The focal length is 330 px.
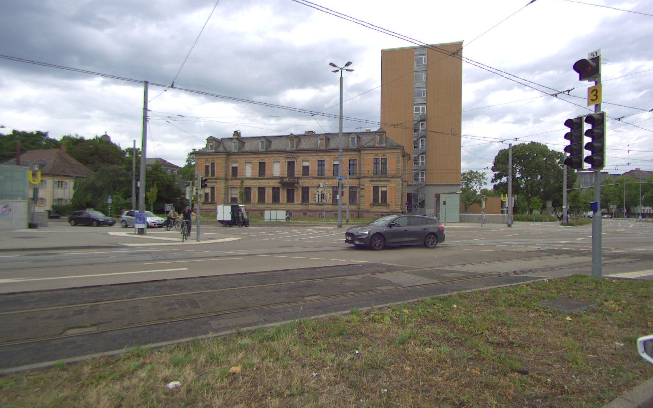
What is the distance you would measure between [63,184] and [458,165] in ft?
261

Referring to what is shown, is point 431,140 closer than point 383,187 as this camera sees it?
No

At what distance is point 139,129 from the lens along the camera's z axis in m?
20.0

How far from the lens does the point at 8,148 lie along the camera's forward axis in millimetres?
70657

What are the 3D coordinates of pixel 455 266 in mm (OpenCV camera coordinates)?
(3386, 1533, 8935)

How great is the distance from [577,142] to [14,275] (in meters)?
12.3

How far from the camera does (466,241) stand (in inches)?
661

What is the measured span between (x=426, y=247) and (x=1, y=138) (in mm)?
98966

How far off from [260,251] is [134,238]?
7.80 metres

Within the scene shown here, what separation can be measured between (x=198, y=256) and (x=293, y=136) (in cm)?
4677

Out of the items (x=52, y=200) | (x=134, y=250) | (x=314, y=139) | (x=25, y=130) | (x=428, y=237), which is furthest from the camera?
(x=25, y=130)

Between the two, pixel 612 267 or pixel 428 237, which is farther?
pixel 428 237

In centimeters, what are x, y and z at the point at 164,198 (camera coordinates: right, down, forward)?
(-3249, -150, 6629)

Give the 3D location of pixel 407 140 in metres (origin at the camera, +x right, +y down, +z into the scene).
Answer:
(18.05, -14.47, 77.05)

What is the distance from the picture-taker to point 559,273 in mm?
7568

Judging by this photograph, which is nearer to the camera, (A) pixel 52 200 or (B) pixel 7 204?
(B) pixel 7 204

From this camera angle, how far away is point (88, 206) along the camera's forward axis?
190 ft

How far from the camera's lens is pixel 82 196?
57055 millimetres

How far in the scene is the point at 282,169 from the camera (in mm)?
55799

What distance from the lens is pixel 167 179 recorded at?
6424 cm

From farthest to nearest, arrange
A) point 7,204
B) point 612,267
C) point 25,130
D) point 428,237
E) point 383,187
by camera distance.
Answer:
point 25,130 → point 383,187 → point 7,204 → point 428,237 → point 612,267

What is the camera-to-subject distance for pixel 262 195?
57291mm

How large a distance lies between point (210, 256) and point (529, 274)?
8831mm
